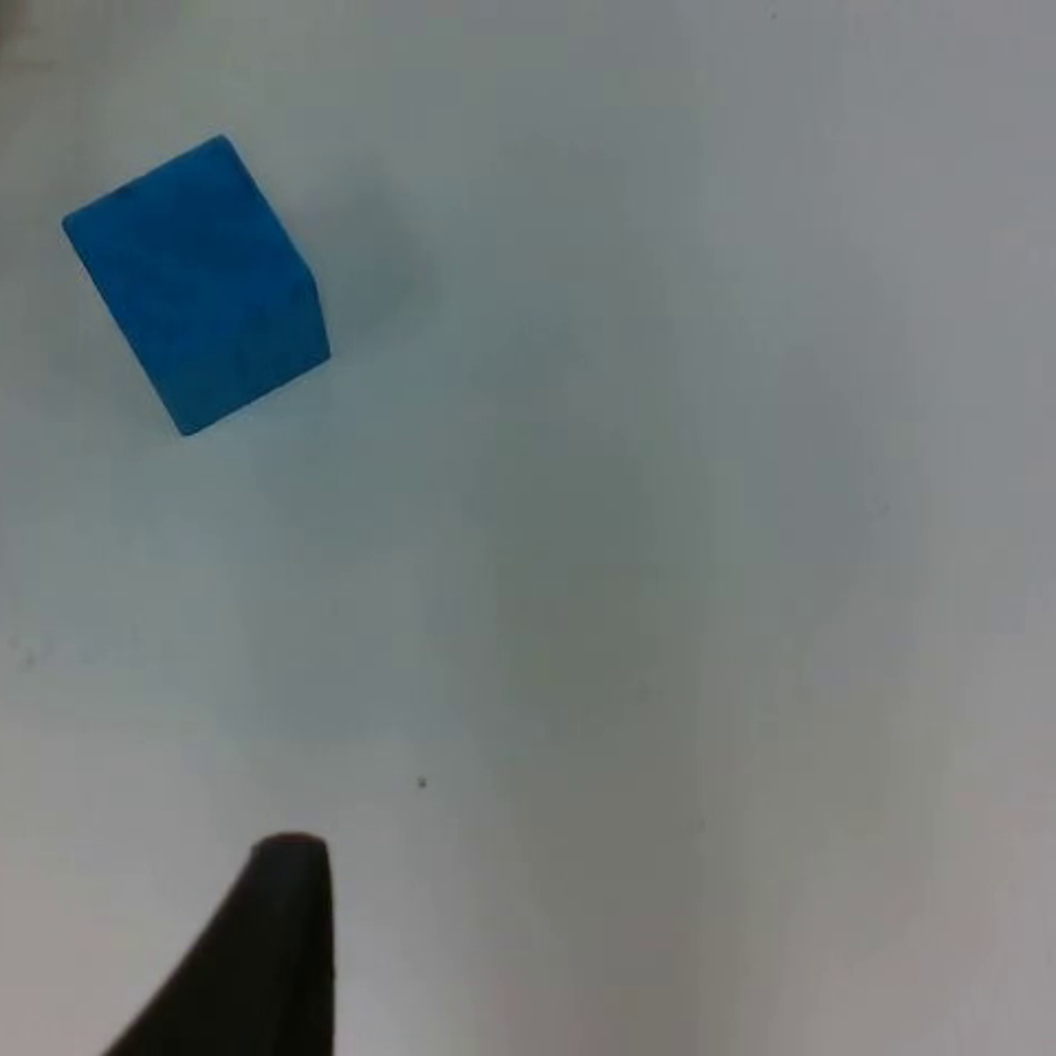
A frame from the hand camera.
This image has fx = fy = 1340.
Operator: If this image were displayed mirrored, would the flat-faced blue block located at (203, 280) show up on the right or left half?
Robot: right
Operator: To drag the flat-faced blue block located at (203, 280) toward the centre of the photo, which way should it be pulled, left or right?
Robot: right
